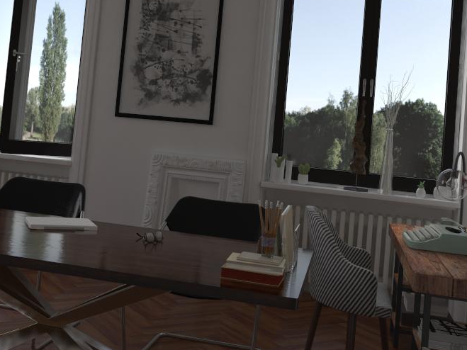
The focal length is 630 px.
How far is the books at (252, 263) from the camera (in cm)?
236.3
